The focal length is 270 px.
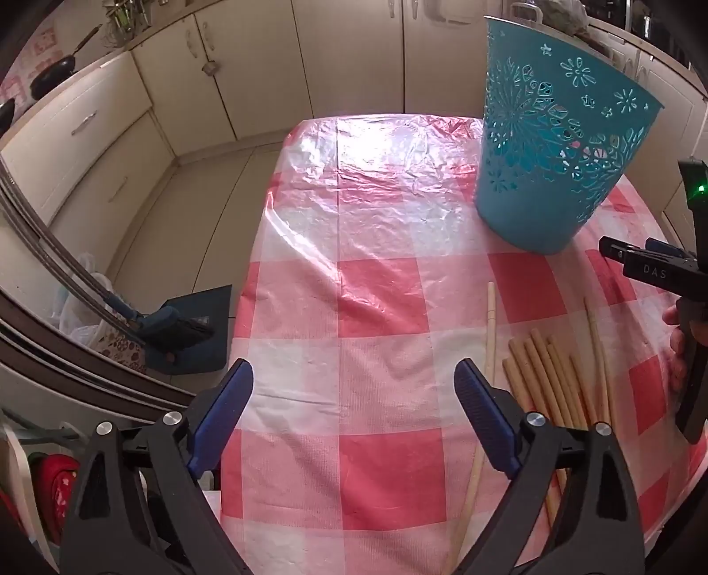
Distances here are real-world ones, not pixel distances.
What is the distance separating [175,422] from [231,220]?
0.911 metres

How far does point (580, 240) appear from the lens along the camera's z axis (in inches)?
7.22

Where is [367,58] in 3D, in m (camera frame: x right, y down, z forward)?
(0.055, -0.829, 0.728)

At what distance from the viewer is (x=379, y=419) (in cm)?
13.4

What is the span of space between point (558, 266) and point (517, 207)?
6.5cm

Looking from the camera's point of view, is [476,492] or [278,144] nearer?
[476,492]

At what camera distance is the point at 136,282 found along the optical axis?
0.767m

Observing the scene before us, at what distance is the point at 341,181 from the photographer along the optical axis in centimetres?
23.2

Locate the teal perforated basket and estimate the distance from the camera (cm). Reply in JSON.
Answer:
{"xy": [558, 146], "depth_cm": 10.2}

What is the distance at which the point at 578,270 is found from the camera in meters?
0.169

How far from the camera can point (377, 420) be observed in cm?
13.3

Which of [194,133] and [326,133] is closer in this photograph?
[326,133]

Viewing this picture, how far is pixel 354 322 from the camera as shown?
0.164m

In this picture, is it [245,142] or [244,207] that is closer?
[244,207]

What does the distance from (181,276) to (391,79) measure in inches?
40.25

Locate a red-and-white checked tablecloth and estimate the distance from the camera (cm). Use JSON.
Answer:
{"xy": [381, 310], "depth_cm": 16.7}

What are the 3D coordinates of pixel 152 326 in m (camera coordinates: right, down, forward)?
(-0.379, 0.074, 0.413)

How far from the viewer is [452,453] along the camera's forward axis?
0.119m

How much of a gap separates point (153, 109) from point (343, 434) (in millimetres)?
1426
